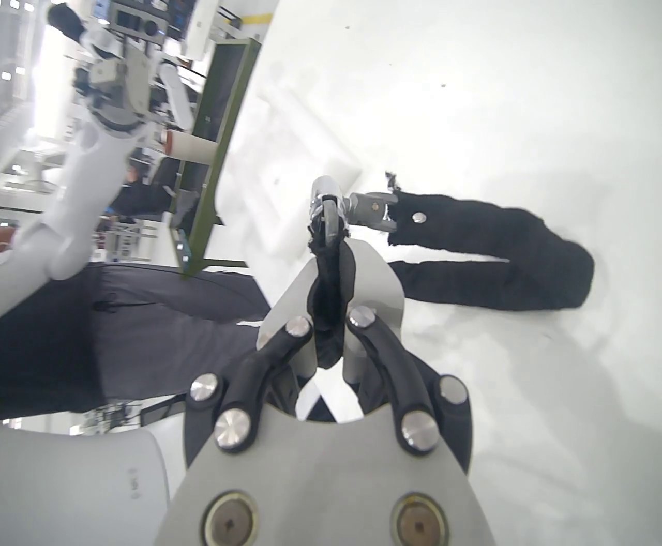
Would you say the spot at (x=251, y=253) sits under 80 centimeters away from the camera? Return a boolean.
true

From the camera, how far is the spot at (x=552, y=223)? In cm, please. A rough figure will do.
16 centimeters

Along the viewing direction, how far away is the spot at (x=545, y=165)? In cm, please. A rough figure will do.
16 centimeters

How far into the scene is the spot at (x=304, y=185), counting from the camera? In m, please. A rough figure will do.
0.33 meters

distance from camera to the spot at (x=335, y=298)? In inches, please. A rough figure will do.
4 inches

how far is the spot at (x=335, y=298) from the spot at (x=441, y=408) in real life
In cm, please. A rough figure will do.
6 centimeters

